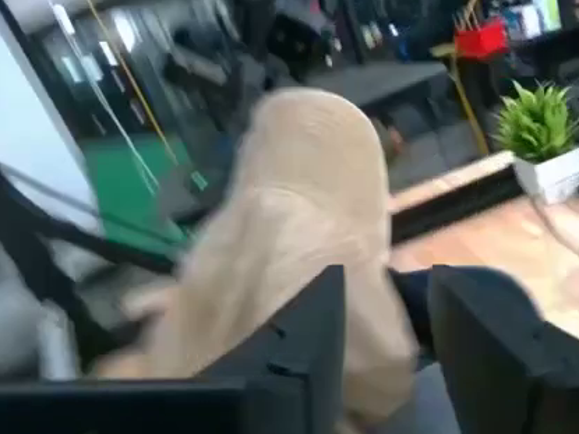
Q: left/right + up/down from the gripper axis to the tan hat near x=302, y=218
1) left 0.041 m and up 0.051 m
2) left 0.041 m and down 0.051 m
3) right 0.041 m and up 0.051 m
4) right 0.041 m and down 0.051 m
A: 2
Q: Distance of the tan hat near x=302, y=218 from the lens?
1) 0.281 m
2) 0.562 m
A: 1
